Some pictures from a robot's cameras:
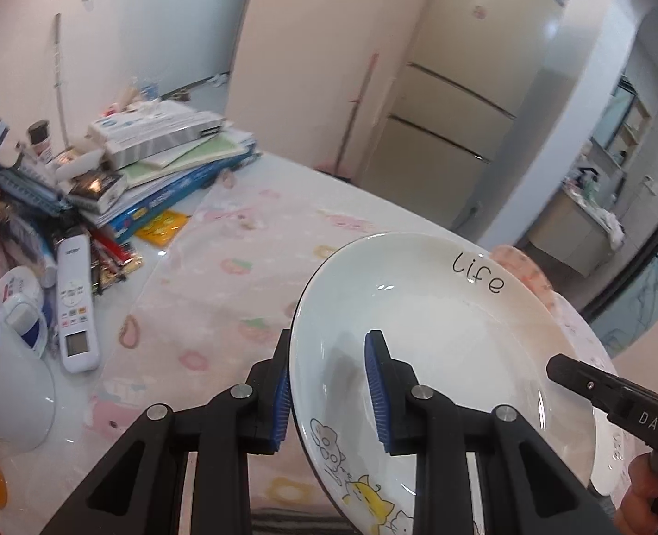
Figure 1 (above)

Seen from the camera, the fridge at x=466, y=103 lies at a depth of 91.1 centimetres.
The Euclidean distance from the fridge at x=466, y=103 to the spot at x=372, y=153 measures 46.6 centimetres.
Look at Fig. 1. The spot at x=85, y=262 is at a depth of 19.8 centimetres.
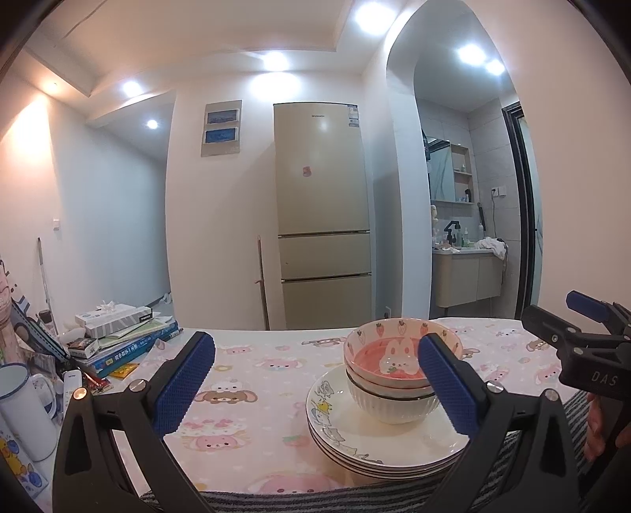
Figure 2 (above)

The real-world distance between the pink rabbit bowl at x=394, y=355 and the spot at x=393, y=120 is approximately 160.9 centimetres.
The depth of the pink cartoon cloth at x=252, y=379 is 35.7 centimetres.
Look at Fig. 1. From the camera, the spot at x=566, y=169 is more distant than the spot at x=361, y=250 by 87.7 centimetres.
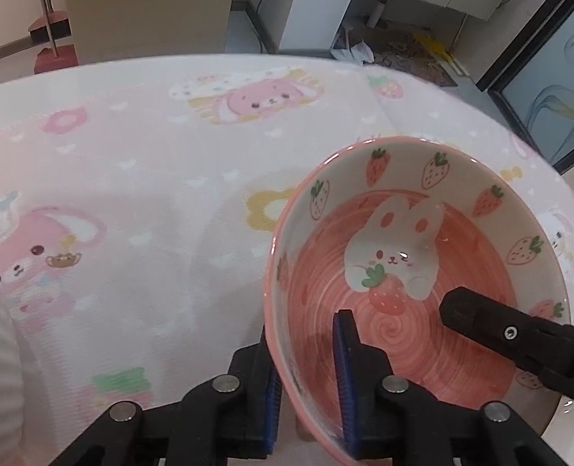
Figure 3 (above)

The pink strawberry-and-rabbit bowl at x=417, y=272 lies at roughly 15.1 centimetres from the camera.
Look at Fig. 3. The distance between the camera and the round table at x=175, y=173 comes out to 16.4 centimetres.
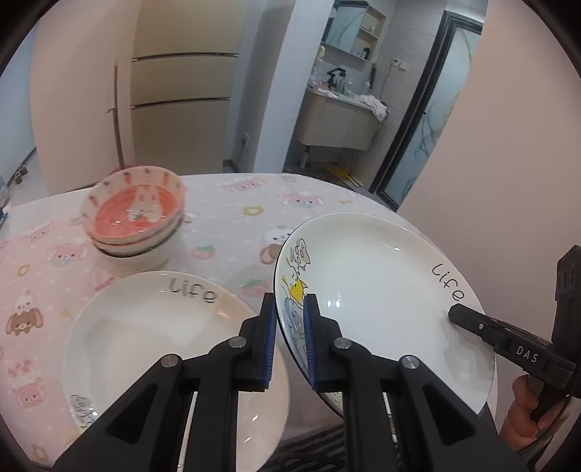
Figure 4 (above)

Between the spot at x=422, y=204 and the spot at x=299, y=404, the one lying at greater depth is the spot at x=422, y=204.
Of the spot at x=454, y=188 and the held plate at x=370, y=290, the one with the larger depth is the spot at x=454, y=188.
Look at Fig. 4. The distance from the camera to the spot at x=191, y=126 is 95.1 centimetres.
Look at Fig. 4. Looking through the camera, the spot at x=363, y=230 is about 20.3 centimetres away.
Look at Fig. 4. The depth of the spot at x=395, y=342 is 15.0 centimetres.
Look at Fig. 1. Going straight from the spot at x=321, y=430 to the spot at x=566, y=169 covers 164.6 centimetres.
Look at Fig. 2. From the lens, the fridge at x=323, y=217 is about 131.0 centimetres away.
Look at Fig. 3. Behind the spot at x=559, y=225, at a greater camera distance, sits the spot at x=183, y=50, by 76.6 centimetres.
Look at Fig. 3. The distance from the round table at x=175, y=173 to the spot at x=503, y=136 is 27.6 centimetres.
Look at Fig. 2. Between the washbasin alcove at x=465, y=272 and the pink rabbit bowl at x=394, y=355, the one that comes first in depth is the pink rabbit bowl.
